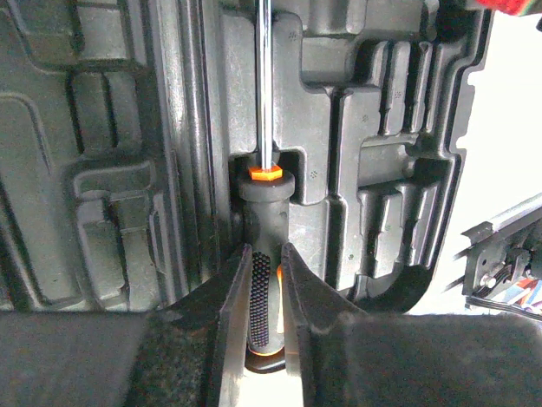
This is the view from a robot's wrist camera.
Q: What distance separates the screwdriver at (265, 204) from the camera in inches?
A: 5.3 in
Q: Tell me the distance from the camera to the case at (366, 169). (in inches)
A: 6.8 in
Q: which is nearer, the point at (144, 72) or the point at (315, 167)
A: the point at (144, 72)
Q: Checking: how far is the point at (105, 143) from my camera right now in inches?
A: 4.6 in
Q: Can you see whether the point at (407, 217) or the point at (307, 137) is farther from the camera?
A: the point at (407, 217)
